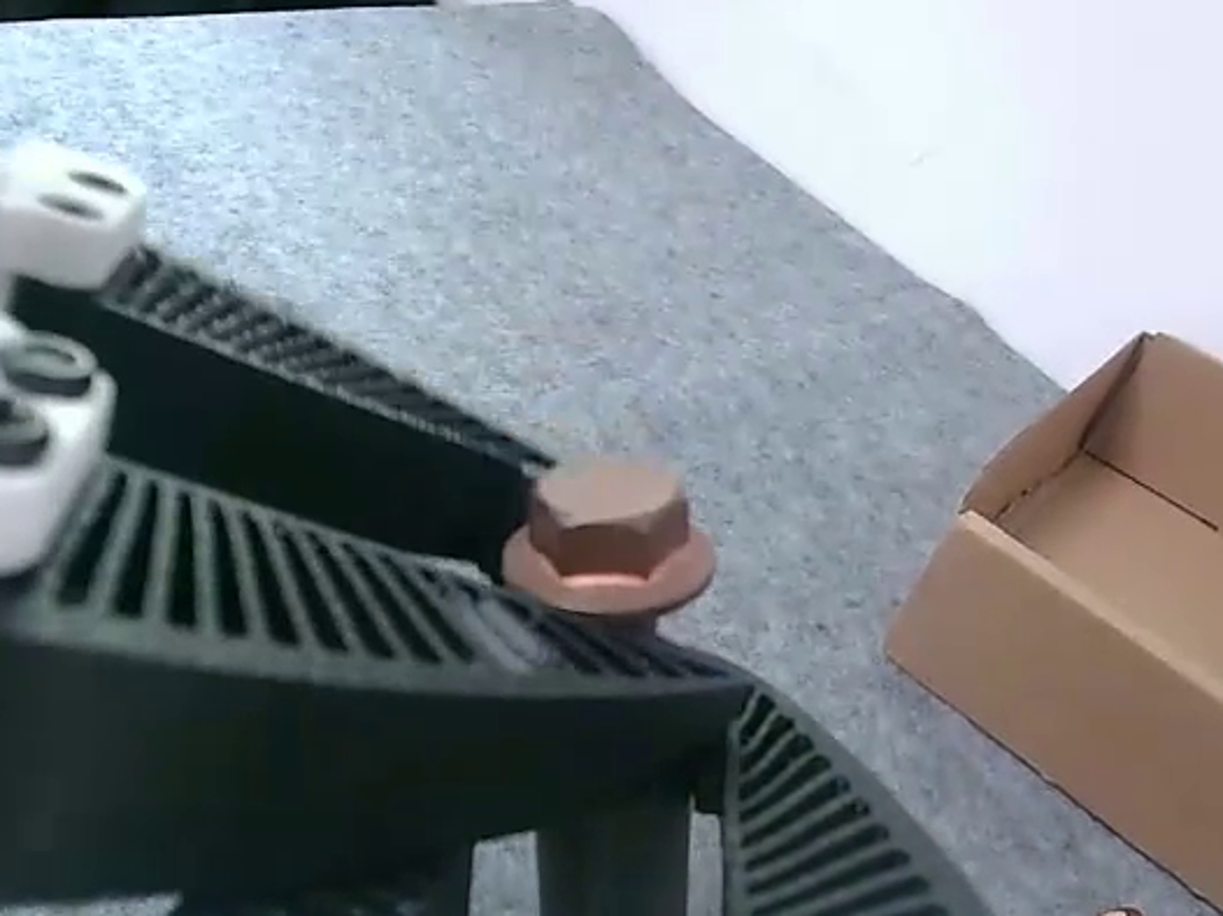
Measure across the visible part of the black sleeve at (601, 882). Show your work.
Actual size ≈ 1.9 cm
Edge pixels: (540, 882), (687, 882)
Size in the image = 687 − 540 = 147 px
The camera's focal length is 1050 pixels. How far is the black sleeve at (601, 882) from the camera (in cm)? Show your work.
Distance from the camera = focal length × actual size ÷ size in the image = 1050 × 1.9 ÷ 147 = 13.6 cm
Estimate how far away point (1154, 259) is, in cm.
46.6
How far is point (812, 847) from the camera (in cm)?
9.4
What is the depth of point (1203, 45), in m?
0.42
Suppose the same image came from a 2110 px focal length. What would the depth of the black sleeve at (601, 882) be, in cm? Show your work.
Distance from the camera = focal length × actual size ÷ size in the image = 2110 × 1.9 ÷ 147 = 27.3 cm
